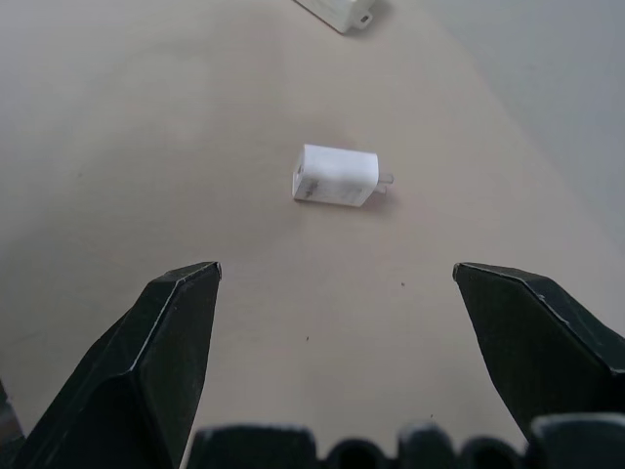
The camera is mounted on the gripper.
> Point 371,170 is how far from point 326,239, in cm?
The distance is about 5.1 cm.
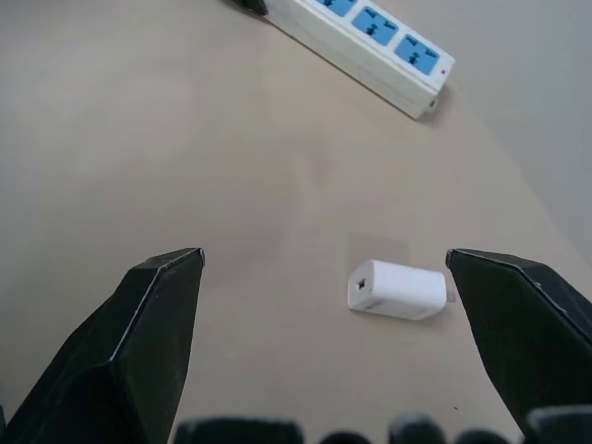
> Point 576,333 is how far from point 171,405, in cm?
The distance is about 7.0 cm.
